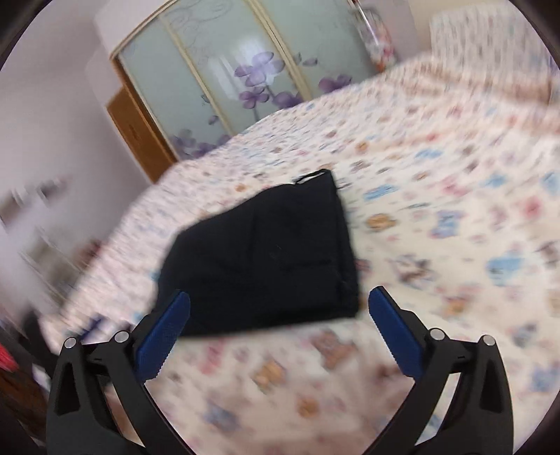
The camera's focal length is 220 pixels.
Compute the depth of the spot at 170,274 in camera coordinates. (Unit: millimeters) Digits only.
316
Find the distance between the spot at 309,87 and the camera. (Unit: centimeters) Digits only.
176.1
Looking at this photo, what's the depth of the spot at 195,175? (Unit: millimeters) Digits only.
918
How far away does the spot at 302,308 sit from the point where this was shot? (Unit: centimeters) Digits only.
17.8
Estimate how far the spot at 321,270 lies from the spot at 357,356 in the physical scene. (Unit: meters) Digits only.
0.083
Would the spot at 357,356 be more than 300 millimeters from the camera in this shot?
no
